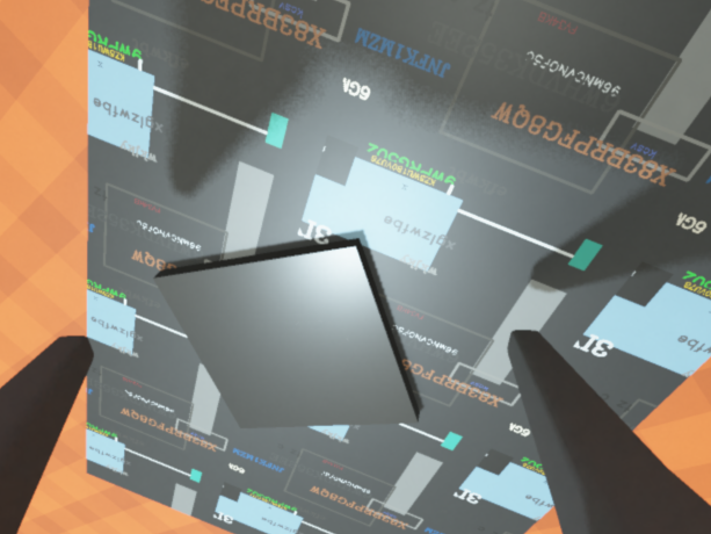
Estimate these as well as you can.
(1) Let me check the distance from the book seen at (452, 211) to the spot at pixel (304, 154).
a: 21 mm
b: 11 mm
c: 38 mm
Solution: c
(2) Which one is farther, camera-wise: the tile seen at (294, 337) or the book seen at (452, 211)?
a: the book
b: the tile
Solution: b
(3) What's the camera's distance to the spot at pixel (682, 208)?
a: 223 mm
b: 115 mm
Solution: b
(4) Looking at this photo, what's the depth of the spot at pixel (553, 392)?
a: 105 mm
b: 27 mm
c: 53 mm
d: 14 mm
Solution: a
